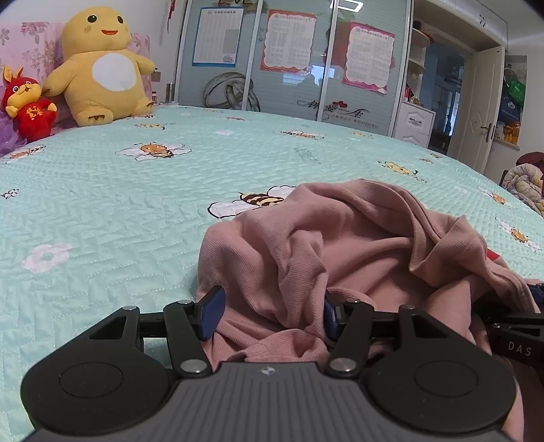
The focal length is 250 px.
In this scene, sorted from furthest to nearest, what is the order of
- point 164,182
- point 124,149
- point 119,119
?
1. point 119,119
2. point 124,149
3. point 164,182

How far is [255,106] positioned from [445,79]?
4.23m

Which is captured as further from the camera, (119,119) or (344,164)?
(119,119)

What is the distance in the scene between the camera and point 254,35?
5.642 ft

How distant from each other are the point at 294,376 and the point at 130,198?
0.871ft

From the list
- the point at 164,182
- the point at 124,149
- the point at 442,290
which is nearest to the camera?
the point at 442,290

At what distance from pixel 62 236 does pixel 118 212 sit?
0.221 feet

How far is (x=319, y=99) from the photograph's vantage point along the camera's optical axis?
1.97 meters

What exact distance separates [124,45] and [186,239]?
3.745ft

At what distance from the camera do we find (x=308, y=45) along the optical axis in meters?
1.73

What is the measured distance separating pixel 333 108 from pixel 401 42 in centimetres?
97.1

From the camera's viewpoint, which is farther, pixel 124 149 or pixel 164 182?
pixel 124 149

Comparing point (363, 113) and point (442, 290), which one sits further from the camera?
point (363, 113)

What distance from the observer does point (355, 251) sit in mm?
157

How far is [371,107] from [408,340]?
2341 mm

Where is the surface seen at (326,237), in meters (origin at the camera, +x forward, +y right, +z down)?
(0.168, 0.040, 0.004)

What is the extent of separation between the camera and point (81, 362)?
0.171ft

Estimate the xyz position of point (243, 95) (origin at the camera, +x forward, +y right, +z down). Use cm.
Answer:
(201.8, -22.2, -120.6)

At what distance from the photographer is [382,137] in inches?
44.63

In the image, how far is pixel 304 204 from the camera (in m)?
0.17

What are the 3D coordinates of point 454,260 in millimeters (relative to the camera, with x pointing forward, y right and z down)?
(128, 118, 19)

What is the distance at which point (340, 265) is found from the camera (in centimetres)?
15.1

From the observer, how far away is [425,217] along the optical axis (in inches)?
5.98
